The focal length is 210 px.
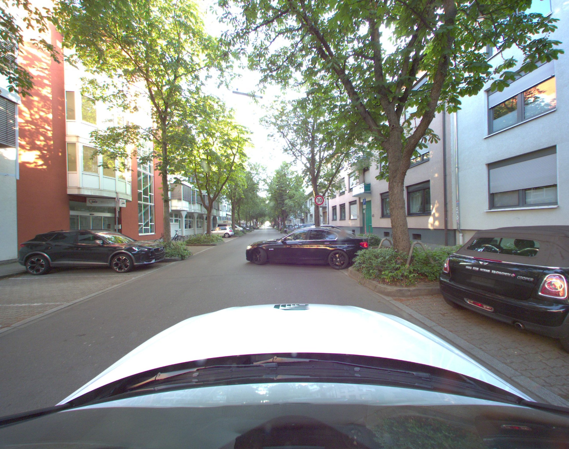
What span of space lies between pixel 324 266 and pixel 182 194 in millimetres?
21346

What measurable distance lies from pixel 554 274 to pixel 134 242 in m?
10.9

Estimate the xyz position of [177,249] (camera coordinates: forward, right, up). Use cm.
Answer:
(1066, -554, -129)

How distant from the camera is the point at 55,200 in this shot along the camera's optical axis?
11152 millimetres

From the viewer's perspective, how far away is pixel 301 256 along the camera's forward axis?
766cm

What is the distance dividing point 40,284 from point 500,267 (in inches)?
415

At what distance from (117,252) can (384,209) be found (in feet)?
55.3

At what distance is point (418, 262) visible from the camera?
5.78m

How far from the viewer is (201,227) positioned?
35.8 meters

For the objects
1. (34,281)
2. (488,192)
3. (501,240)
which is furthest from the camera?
(488,192)

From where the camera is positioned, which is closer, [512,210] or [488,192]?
[512,210]

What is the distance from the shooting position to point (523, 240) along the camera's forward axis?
9.27 feet

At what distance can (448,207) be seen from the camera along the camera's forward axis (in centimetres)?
1060

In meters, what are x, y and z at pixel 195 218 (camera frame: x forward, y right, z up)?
(31.86, -13.95, 0.69)

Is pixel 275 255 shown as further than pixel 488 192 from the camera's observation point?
No

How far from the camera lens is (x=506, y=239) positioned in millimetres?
2977

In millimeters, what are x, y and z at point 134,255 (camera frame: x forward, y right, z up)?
(7674, -5549, -1155)

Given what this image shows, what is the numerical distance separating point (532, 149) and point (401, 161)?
622cm

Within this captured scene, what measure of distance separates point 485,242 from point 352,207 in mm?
20018

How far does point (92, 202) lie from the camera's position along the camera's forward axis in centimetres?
1314

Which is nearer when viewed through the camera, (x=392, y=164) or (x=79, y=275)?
(x=392, y=164)

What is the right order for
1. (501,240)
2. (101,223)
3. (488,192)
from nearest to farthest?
(501,240) → (488,192) → (101,223)

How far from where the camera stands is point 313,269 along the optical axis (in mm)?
7282
